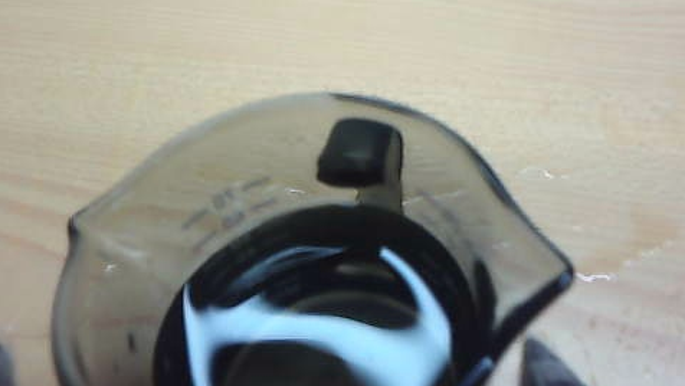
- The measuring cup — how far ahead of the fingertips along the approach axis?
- 0.023 meters
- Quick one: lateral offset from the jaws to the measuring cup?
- right by 0.006 meters
